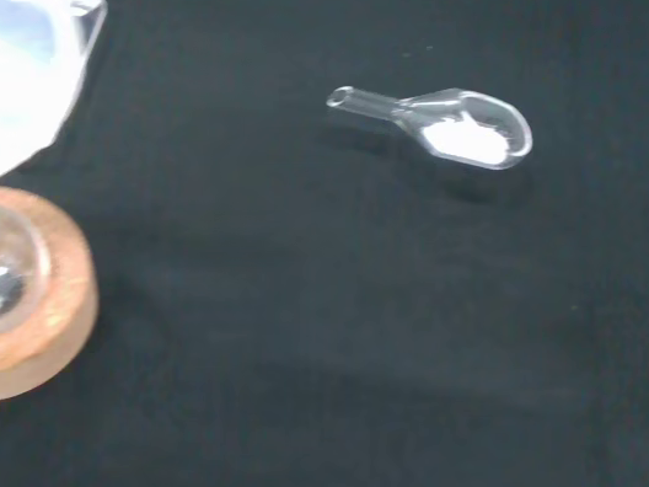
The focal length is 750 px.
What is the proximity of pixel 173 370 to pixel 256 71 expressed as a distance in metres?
0.170

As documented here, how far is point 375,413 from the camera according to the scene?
0.317 metres

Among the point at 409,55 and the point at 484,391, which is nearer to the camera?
the point at 484,391

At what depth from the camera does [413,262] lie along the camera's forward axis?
35.8cm

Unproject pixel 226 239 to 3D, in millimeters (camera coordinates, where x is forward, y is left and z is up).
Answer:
(346, 45, 2)

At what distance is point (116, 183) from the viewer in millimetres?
351

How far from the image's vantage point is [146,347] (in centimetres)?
31.4

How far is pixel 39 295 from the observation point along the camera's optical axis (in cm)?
26.8

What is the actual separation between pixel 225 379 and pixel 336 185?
4.50 inches

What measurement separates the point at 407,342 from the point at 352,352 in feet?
0.087

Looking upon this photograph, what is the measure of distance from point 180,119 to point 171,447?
0.162m

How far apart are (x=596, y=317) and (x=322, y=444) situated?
0.493ft

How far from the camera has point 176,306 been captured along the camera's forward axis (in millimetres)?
326

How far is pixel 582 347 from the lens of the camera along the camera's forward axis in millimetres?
351

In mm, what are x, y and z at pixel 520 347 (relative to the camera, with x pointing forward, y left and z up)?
(345, -91, -48)

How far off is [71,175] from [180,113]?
6.2cm

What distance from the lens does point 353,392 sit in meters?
0.320

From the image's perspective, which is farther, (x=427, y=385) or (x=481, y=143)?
(x=481, y=143)

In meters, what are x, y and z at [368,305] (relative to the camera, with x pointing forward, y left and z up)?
(0.342, -0.020, -0.029)

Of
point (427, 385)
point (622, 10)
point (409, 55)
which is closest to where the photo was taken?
point (427, 385)

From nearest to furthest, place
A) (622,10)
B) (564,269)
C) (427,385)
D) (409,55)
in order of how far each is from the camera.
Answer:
(427,385), (564,269), (409,55), (622,10)

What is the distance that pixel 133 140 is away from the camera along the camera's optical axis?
364 mm
